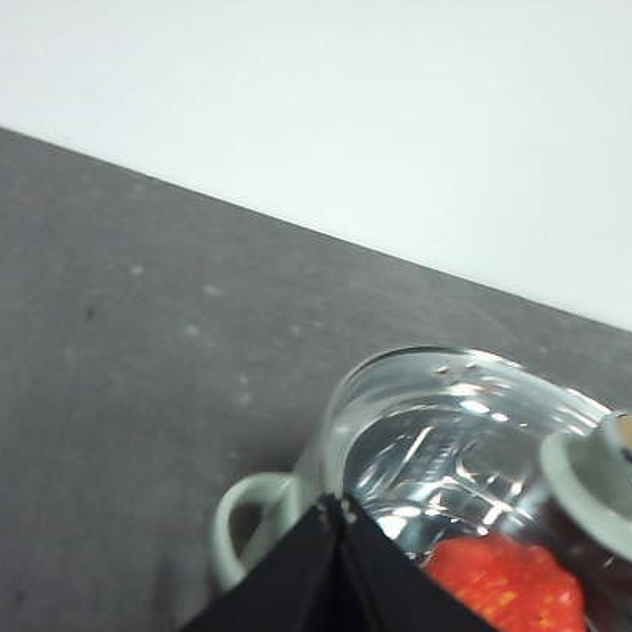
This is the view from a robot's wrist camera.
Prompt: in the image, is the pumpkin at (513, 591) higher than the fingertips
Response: No.

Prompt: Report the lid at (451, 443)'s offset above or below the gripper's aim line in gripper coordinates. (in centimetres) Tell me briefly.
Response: You'd move 9.9 cm down.

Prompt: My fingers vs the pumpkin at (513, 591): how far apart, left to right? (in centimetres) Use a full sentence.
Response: Seen from the wrist camera, the pumpkin at (513, 591) is offset from the fingertips by 7.7 cm to the right.

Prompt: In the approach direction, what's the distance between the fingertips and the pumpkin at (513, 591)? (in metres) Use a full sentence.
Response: Depth-wise, along the approach, the pumpkin at (513, 591) lies in front of the fingers by 0.144 m.

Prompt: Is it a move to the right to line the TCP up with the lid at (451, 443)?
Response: yes

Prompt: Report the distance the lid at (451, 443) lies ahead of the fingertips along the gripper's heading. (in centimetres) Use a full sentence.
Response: Counting only the direction the gripper points, the lid at (451, 443) is ahead of the jaw tips by 23.3 cm.

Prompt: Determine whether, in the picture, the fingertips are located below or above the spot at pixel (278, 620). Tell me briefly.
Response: The fingertips appear above the spot at pixel (278, 620) in the picture.

